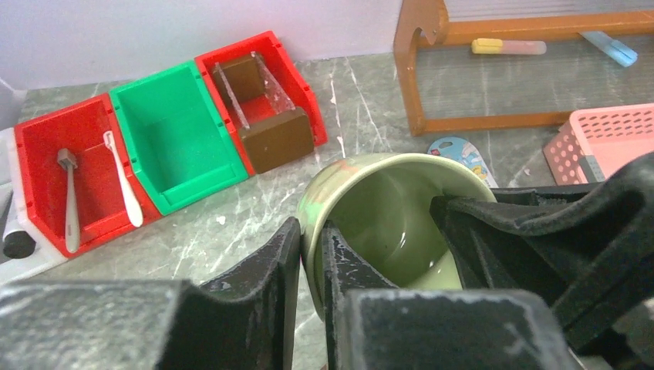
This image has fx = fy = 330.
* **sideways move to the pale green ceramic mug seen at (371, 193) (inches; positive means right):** 1.3
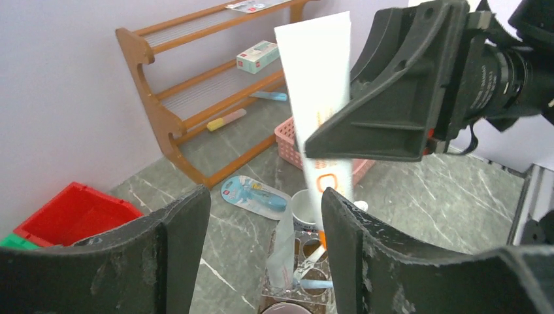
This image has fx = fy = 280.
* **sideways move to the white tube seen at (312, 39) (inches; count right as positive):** 1.1
